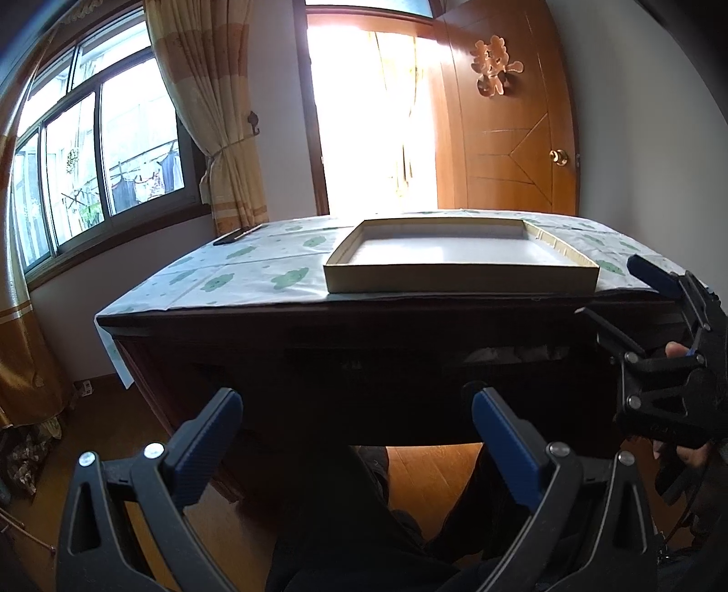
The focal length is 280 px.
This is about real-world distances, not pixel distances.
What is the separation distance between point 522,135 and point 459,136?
392 millimetres

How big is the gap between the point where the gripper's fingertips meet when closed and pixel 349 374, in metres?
0.172

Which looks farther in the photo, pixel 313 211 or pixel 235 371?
pixel 313 211

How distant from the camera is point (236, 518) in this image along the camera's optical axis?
2.128 feet

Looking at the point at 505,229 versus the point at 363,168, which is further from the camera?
the point at 363,168

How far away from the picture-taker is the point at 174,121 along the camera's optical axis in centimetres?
85.3

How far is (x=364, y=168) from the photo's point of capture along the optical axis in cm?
242.6

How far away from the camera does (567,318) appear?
0.216 metres

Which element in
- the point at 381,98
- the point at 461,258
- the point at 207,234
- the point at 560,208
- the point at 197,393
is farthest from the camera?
the point at 381,98

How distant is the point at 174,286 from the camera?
0.361 m

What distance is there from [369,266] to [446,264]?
0.068m

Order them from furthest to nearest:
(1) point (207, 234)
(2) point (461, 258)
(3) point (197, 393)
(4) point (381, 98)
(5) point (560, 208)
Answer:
(4) point (381, 98) > (1) point (207, 234) > (5) point (560, 208) > (3) point (197, 393) > (2) point (461, 258)

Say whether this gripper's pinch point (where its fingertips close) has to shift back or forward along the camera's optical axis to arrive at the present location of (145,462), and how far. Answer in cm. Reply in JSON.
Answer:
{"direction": "back", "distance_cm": 7.8}

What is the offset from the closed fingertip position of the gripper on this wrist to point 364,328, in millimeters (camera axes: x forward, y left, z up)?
(124, -7, 20)

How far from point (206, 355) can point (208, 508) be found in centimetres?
73.4

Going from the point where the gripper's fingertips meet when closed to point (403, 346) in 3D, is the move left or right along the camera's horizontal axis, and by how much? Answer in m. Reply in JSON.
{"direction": "right", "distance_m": 0.045}

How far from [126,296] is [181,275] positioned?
115 mm

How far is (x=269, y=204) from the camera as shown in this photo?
1119mm

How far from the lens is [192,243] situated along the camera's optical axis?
1.032 meters

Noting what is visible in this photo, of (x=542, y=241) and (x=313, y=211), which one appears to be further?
(x=313, y=211)

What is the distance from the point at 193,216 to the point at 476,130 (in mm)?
1326

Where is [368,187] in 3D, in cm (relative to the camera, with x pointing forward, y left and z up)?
(251.6, -12.1, 120.2)

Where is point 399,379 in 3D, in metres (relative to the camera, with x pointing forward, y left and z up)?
(0.284, -0.045, -0.070)

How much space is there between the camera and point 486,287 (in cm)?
23.2

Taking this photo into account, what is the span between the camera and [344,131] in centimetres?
221.4

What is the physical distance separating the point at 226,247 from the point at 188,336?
30.5 centimetres

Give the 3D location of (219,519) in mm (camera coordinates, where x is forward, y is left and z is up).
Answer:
(633, 441, -671)
